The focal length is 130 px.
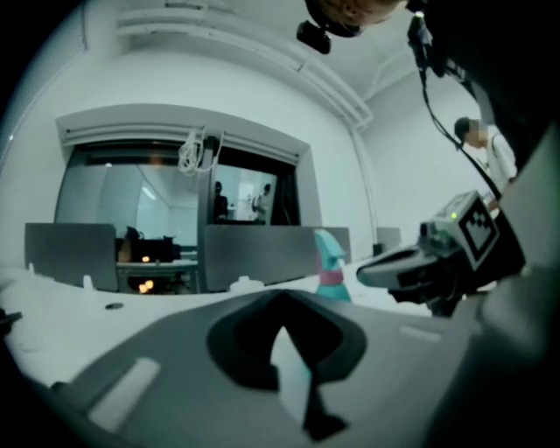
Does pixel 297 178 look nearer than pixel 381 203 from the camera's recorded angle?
Yes

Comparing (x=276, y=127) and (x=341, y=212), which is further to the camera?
(x=341, y=212)

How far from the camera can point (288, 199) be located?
1.25 meters

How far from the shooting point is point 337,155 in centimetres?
131.2

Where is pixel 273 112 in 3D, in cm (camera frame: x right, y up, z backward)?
(-6.4, 93.1, -89.5)

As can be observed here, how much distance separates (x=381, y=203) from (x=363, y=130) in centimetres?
137.0

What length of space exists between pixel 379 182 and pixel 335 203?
1.31 meters

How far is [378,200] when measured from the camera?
1653mm

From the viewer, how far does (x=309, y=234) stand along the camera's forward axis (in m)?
0.62

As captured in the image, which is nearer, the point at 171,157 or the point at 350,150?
the point at 171,157

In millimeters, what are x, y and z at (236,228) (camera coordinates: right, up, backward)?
(-165, -16, -473)

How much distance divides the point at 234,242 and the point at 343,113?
7.646 ft

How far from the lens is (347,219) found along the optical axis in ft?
3.87

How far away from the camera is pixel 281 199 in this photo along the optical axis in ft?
4.23

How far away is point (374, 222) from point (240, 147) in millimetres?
1755

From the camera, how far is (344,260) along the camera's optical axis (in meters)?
0.72

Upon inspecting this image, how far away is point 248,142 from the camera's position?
927 millimetres

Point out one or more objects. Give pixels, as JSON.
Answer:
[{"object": "bottle", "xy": [331, 273]}]
